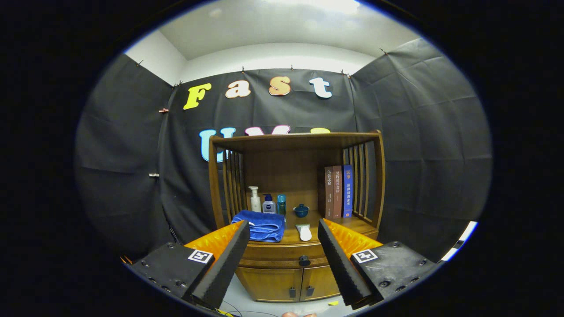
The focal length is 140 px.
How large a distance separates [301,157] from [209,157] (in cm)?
47.2

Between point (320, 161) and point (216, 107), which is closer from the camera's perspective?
point (320, 161)

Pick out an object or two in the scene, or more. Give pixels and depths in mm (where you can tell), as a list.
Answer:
- cabinet (293, 281)
- shut drawer (282, 254): 373 mm

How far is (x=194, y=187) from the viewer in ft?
3.238

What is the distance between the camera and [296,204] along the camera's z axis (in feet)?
2.414

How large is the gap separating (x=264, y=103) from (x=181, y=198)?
119.1cm

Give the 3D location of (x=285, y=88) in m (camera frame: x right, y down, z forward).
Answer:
(0.004, -0.801, 1.156)

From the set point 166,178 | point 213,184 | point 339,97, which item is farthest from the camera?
point 339,97

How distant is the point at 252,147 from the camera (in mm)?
568

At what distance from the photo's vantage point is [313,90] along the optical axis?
1.168m

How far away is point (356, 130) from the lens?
1140 mm

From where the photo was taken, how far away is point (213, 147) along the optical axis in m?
0.410

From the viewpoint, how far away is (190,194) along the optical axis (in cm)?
99.5

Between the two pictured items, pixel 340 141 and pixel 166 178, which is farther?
pixel 166 178

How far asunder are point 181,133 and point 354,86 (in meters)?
1.767

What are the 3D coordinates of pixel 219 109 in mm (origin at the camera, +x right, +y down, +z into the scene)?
(-572, -546, 1086)

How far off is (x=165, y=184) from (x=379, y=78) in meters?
2.207

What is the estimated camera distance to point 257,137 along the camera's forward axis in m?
0.404
